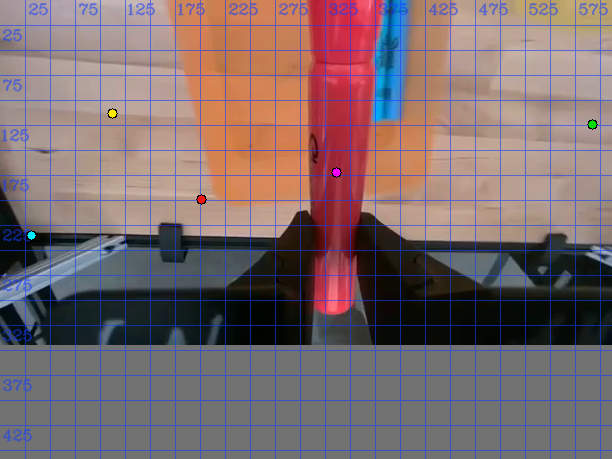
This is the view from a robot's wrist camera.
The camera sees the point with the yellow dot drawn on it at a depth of 29 cm.
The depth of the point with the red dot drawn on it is 35 cm.
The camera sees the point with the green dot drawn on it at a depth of 33 cm.
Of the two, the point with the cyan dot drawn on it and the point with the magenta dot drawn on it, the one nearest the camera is the point with the magenta dot drawn on it.
